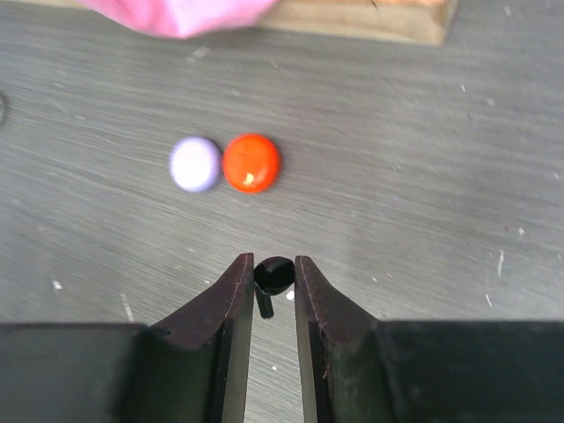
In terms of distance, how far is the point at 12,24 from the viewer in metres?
0.461

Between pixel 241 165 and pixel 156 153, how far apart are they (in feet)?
0.361

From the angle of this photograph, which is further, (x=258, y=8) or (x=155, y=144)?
(x=155, y=144)

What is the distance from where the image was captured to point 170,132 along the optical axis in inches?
14.16

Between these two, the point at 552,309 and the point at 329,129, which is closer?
the point at 552,309

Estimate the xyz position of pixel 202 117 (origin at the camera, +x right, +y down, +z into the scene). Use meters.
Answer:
(-0.074, -0.087, 0.347)

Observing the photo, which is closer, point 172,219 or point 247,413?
point 247,413

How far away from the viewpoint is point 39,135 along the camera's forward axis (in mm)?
431

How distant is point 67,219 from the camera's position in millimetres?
406

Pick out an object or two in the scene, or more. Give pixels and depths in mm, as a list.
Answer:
- dark earbud (273, 273): 144 mm

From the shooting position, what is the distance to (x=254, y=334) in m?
0.314

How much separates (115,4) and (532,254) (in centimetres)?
31.7

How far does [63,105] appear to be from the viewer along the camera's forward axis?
16.48 inches

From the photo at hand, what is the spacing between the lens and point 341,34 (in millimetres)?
299

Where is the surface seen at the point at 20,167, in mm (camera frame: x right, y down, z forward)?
(-314, -52, 441)

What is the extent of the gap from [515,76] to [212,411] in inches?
11.24

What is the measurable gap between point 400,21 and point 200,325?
253mm

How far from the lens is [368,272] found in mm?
282
